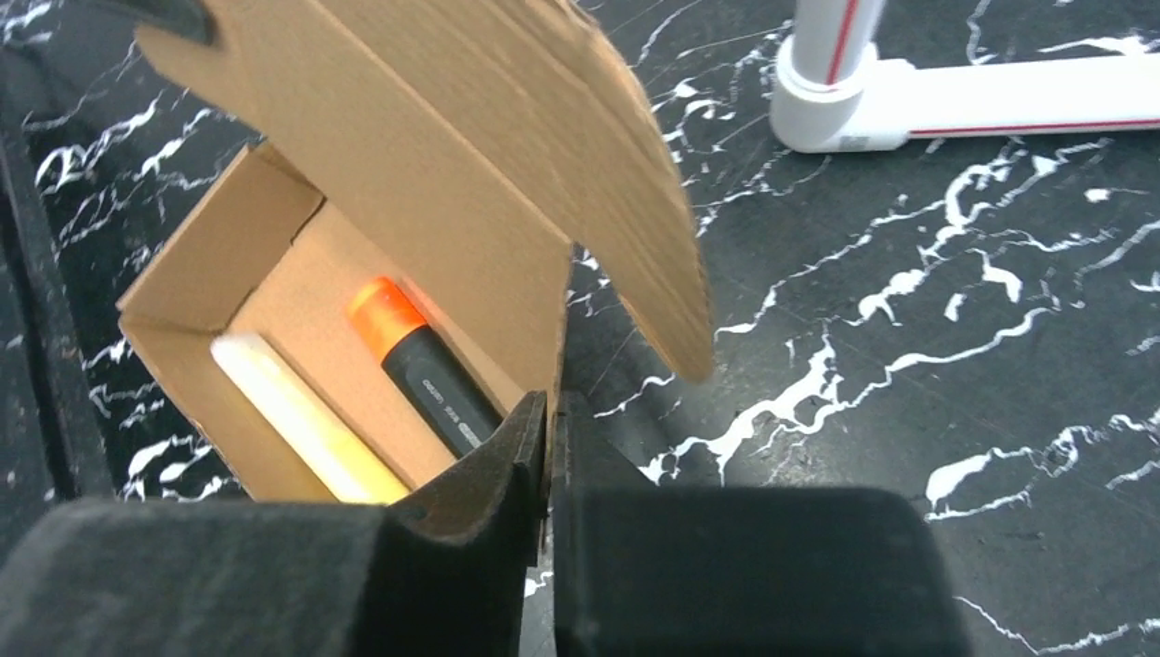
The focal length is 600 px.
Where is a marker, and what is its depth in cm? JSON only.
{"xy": [424, 370], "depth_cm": 24.5}
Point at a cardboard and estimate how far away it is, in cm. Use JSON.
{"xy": [469, 153], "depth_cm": 12.6}
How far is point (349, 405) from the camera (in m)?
0.272
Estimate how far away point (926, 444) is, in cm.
21.9
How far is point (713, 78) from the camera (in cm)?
26.9
